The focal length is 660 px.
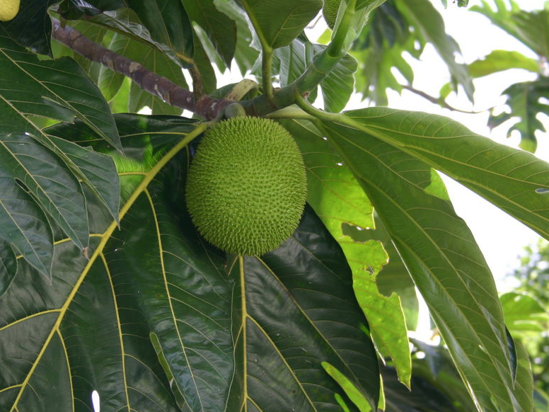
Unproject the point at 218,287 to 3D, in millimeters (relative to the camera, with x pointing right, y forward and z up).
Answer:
(-80, 941, -115)

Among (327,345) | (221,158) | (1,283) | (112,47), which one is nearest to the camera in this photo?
(1,283)

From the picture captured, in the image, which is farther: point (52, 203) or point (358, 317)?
point (358, 317)

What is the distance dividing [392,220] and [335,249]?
0.34 ft

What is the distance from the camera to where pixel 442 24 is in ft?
9.56

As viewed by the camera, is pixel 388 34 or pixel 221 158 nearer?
pixel 221 158

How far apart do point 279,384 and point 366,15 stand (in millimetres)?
586

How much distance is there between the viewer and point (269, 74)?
3.20 feet

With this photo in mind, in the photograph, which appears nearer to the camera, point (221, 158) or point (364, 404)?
point (221, 158)

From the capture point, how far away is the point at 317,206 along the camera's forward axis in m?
1.16

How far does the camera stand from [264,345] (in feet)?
3.54

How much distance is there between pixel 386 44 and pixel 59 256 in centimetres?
243

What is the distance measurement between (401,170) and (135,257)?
42 cm

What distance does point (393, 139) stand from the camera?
3.14ft

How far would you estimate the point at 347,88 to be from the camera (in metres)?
1.33

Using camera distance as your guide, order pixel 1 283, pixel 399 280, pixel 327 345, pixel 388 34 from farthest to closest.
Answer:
pixel 388 34, pixel 399 280, pixel 327 345, pixel 1 283

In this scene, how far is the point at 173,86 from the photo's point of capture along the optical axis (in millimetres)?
1167

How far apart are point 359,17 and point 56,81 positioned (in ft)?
1.28

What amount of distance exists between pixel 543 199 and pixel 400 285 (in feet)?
3.91

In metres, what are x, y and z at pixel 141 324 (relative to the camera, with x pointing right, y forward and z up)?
(-0.18, 0.90, -0.16)

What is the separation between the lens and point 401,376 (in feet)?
3.90

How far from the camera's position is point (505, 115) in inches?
139

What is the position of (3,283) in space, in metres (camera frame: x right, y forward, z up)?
(-0.28, 0.67, -0.08)
